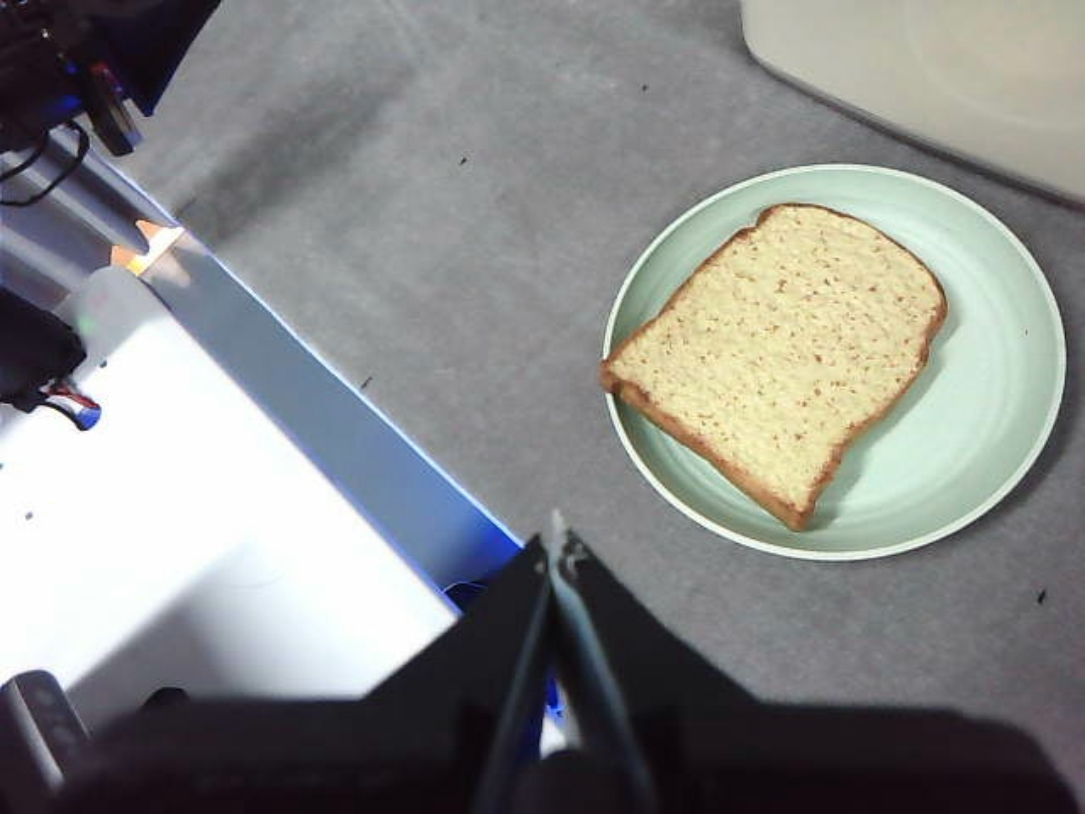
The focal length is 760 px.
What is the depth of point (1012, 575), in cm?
31.5
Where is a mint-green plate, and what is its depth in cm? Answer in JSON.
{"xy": [967, 433], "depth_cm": 33.8}
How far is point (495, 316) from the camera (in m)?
0.43
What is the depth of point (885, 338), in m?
0.35
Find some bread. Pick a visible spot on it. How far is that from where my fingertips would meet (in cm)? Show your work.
Where the fingertips would meet: at (555, 551), depth ≈ 13.4 cm
Bread: at (797, 334), depth ≈ 35.3 cm
Ahead = object depth − fingertip depth = 35.3 − 13.4 = 21.9 cm
Right of the fingertips ≈ 11.1 cm
Down from the fingertips ≈ -5.8 cm
Straight-line distance = √(ahead² + right² + down²) = √(21.9² + 11.1² + (-5.8)²) = 25.2 cm
